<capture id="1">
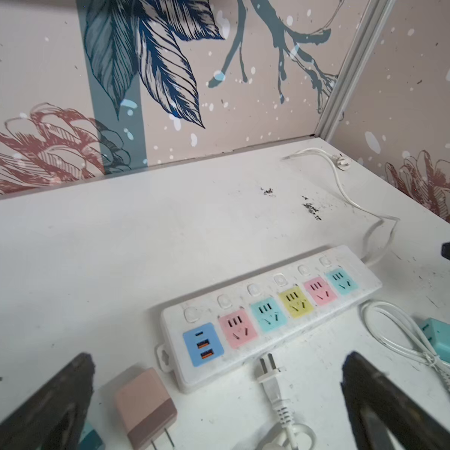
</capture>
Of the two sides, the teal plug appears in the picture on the right.
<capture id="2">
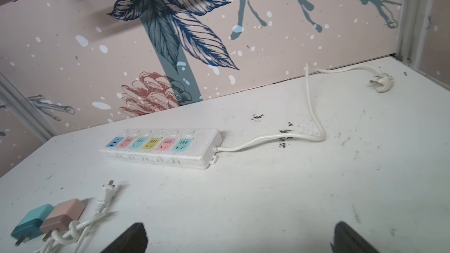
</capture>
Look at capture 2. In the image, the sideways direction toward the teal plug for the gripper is left.
